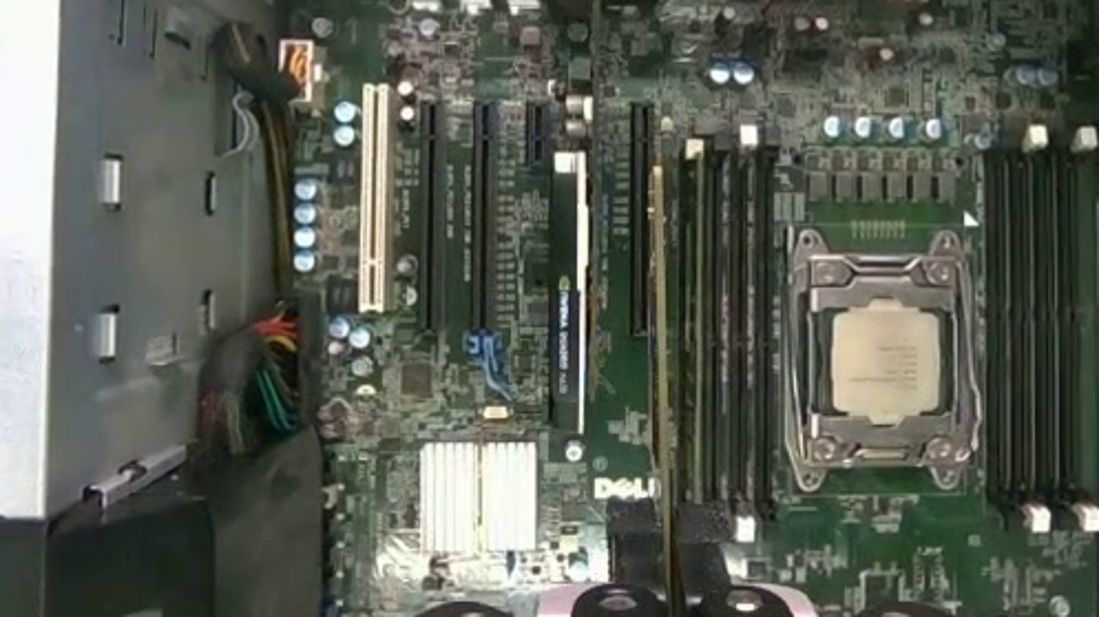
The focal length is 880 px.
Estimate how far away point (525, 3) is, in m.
0.347
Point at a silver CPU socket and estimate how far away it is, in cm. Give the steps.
Location: (883, 361)
Opposite edges: (878, 256), (882, 466)
Size in the image = √((882 − 878)² + (466 − 256)²) = 210 px
Actual size ≈ 8.2 cm
Distance from the camera = focal length × actual size / size in the image = 880 × 8.2 / 210 = 34.4 cm
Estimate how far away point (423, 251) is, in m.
0.332
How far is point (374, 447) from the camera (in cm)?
33.7
